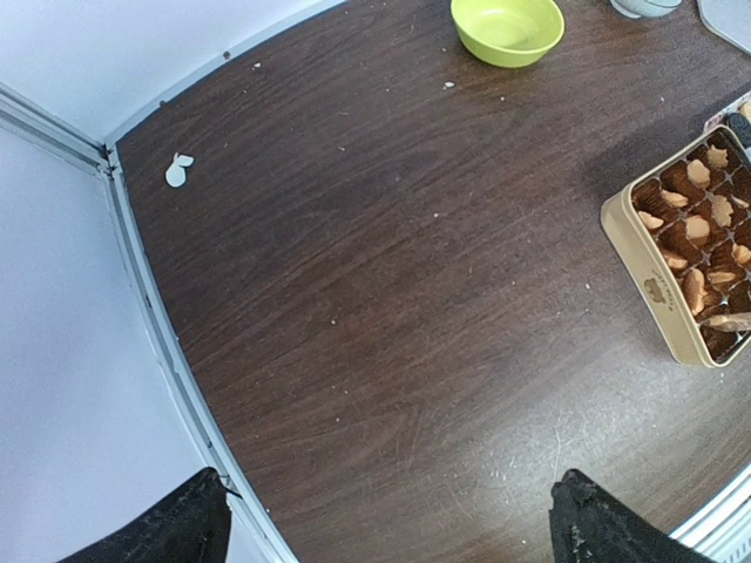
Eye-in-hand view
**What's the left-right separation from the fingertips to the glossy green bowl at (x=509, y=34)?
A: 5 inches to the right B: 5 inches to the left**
A

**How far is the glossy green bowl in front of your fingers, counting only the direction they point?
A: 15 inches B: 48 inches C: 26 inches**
A

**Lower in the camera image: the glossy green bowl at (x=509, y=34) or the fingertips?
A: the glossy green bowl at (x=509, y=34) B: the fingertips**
B

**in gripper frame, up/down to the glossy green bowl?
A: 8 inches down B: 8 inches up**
B

